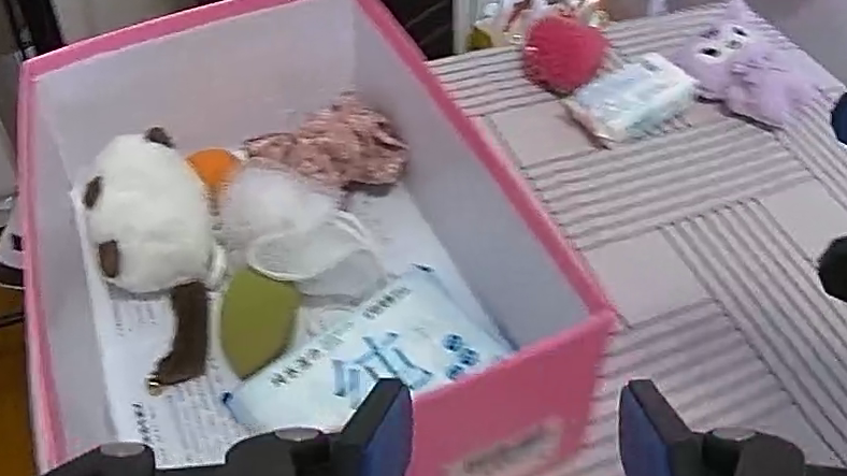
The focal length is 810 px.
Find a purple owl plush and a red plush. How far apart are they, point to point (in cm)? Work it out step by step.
Purple owl plush: at (746, 62), depth ≈ 54.4 cm
Red plush: at (563, 52), depth ≈ 54.9 cm
Difference across the image ≈ 13.0 cm
Depth difference = 54.9 - 54.4 = 0.5 cm
Distance = √(difference across the image² + depth difference²) = √(13.0² + 0.5²) = 13.0 cm
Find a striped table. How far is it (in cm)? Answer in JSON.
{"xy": [719, 238], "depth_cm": 46.6}
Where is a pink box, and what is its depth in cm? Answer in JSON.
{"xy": [504, 377], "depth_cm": 26.9}
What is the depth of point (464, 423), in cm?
27.7
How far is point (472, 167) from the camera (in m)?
0.364
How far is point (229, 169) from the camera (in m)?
0.442
